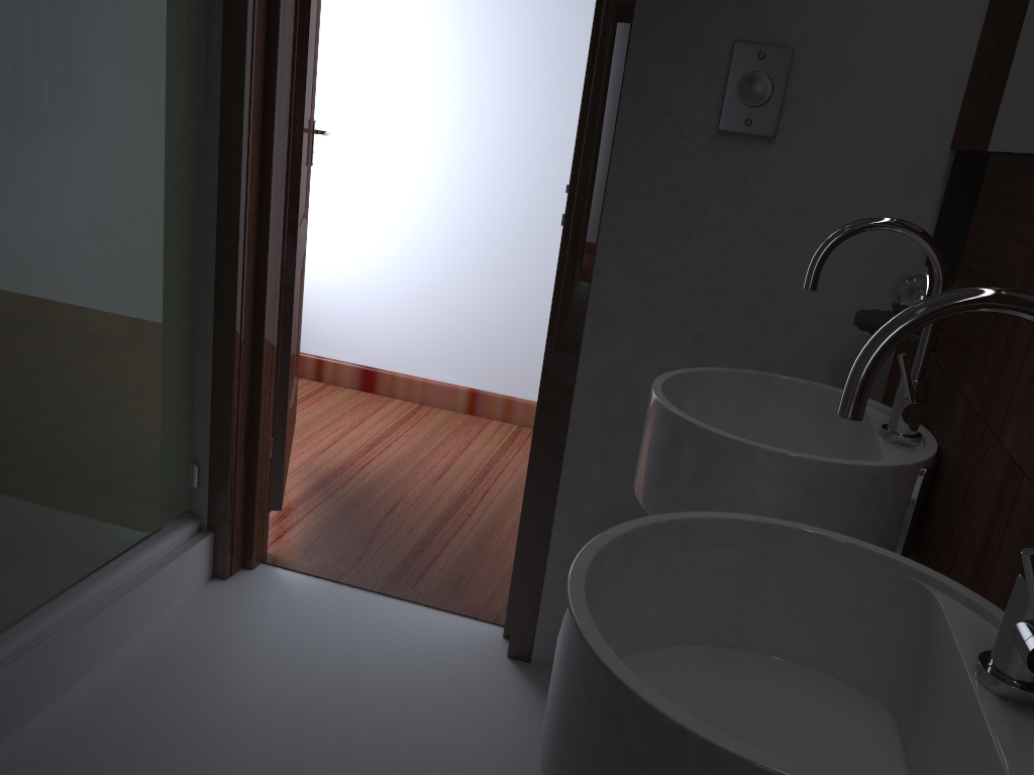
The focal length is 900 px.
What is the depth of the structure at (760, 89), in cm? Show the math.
Endpoints: (766, 43), (748, 134)
Actual span ≈ 17.2 cm
Apparent span = √((766 - 748)² + (134 - 43)²) = 93 px
Distance = focal length · actual span / apparent span = 900 · 17.2 / 93 = 166.5 cm
